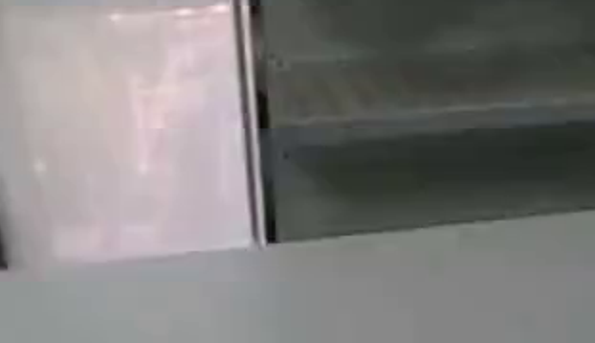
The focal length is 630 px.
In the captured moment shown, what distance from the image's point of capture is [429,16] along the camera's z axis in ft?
4.507

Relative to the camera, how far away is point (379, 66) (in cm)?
130.5

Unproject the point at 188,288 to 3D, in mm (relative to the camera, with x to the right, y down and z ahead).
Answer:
(-72, 78, 414)

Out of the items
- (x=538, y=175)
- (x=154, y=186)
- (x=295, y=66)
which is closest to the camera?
(x=295, y=66)

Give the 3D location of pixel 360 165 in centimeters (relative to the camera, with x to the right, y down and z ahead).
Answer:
(14.3, -1.1, 143.8)

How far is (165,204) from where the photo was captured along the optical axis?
5.572ft

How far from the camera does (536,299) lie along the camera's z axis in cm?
38.2

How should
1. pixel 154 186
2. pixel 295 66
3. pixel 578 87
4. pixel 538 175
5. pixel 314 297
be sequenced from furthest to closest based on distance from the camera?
pixel 154 186
pixel 538 175
pixel 295 66
pixel 578 87
pixel 314 297

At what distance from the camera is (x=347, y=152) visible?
4.676 ft

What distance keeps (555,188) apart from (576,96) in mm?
517

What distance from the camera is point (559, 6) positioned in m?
1.397

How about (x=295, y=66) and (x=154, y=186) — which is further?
(x=154, y=186)

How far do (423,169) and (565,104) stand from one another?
1.528 ft

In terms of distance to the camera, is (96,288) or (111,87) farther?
(111,87)

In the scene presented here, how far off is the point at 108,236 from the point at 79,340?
4.605 feet

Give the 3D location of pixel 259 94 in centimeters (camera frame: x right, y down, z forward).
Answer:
(-5.4, -10.6, 89.5)

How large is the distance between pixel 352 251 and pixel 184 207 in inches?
51.17

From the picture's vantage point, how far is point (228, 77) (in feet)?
5.270

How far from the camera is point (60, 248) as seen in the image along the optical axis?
1714 mm

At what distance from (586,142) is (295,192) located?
0.691 meters

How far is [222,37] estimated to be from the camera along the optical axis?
1575 mm

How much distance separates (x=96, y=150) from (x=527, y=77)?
3.465 ft

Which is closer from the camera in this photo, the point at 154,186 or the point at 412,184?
the point at 412,184
